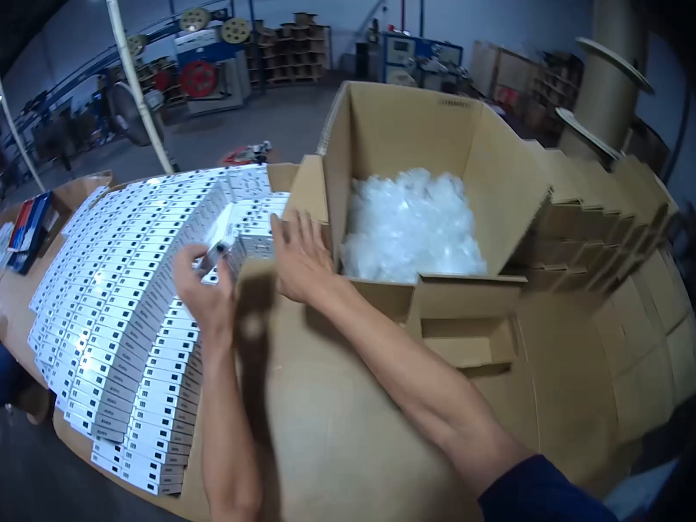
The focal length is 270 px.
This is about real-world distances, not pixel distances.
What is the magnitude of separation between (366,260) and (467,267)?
0.682ft

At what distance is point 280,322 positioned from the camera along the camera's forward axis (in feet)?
1.789

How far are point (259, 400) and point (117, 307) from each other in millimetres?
318

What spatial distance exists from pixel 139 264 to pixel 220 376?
0.967 ft

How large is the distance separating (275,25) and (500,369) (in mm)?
6517

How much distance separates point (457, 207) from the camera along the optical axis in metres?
0.576

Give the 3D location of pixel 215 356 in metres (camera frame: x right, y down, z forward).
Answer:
(-0.171, 0.126, 0.304)

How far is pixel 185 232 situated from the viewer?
483 millimetres

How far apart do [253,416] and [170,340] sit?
0.213 m

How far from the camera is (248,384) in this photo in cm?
45.3

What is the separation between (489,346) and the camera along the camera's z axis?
50.6cm

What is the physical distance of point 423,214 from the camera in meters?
0.531

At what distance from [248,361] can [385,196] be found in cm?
46.6

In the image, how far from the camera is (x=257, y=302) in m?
0.562

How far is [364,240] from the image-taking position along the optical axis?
1.707ft

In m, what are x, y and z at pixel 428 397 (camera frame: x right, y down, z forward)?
(0.083, 0.134, 0.233)

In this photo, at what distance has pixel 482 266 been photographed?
0.470 metres

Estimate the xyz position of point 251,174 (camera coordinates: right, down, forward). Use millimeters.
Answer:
(-234, -214, 609)
